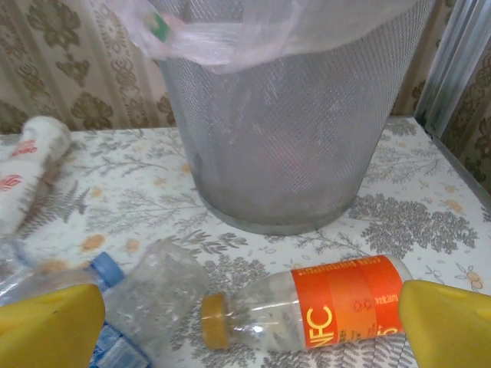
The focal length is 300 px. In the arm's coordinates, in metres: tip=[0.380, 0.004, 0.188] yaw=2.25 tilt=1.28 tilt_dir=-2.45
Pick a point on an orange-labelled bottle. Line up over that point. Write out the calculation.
Orange-labelled bottle: pixel (330, 300)
Going straight down, the gripper lands: below the picture
Offset right in the picture ≈ 0.052 m
Offset up in the picture ≈ 0.056 m
Picture right, in the arm's axes = (cos(yaw), sin(yaw)) = (cos(2.25), sin(2.25)) = (-0.628, 0.778)
Picture up, in the arm's axes = (-sin(yaw), cos(yaw)) = (-0.778, -0.628)
Move = offset right × picture right + offset up × picture up = 0.052 × (-0.628, 0.778) + 0.056 × (-0.778, -0.628) = (-0.076, 0.005) m
New position = tip + move = (0.380, 0.004) + (-0.076, 0.005) = (0.304, 0.009) m
Length of the move = √((-0.076)² + 0.005²) = 0.076 m
Already lined up (within 0.02 m)? 0.076 ≥ 0.02, so no
